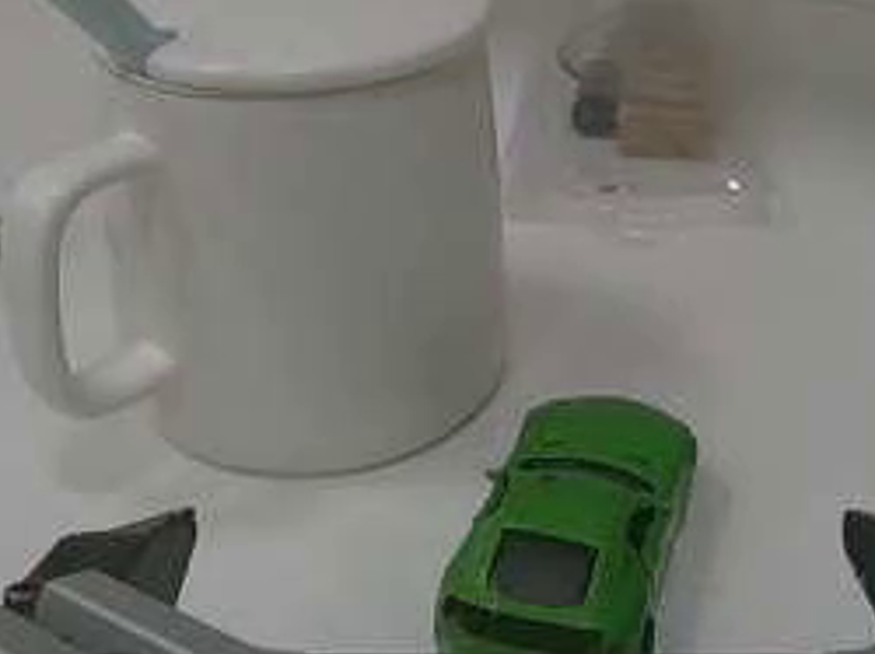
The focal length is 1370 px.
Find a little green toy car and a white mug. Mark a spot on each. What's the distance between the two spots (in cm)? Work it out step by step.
Little green toy car: at (568, 515), depth ≈ 25.4 cm
White mug: at (281, 211), depth ≈ 27.1 cm
Difference across the image ≈ 7.9 cm
Depth difference = 27.1 − 25.4 = 1.7 cm
Distance = √(difference across the image² + depth difference²) = √(7.9² + 1.7²) = 8.1 cm
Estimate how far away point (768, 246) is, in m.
0.387
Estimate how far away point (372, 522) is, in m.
0.288
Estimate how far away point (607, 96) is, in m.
0.444
